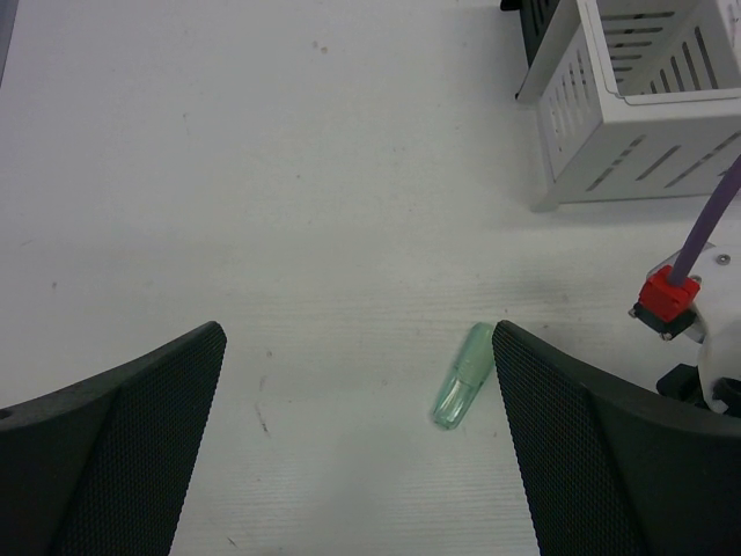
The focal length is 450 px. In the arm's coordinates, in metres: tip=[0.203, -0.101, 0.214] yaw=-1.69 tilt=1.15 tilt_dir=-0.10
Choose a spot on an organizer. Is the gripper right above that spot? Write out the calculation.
Organizer: pixel (639, 103)
Spot straight below the gripper: (374, 395)
Error right in the image ≈ 0.158 m
Error up in the image ≈ 0.154 m
Image right, in the arm's axes = (cos(yaw), sin(yaw)) = (cos(-1.69), sin(-1.69)) = (-0.119, -0.993)
Image up, in the arm's axes = (-sin(yaw), cos(yaw)) = (0.993, -0.119)
Move = error right · image right + error up · image up = 0.158 · (-0.119, -0.993) + 0.154 · (0.993, -0.119) = (0.134, -0.175) m
Goal = tip + move = (0.203, -0.101) + (0.134, -0.175) = (0.337, -0.276) m
Length of the move = √(0.134² + (-0.175)²) = 0.220 m
Lined up (within 0.02 m)? 0.220 ≥ 0.02, so no
